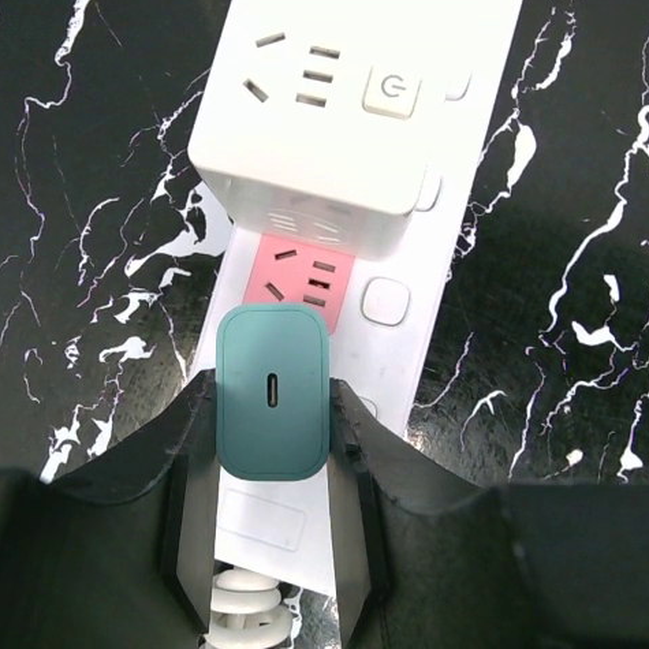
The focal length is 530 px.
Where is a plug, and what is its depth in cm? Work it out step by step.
Location: (328, 85)
Edge pixels: (207, 80), (429, 135)
Size in the image = sqrt((429 - 207)**2 + (135 - 80)**2) = 229 px
True size ~ 5.6 cm
Distance = focal length * true size / size in the image = 530 * 5.6 / 229 = 13.0 cm
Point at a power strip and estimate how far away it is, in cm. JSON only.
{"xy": [273, 525], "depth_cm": 18.1}
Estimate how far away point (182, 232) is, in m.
0.222
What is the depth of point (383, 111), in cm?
12.7
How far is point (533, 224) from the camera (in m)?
0.212
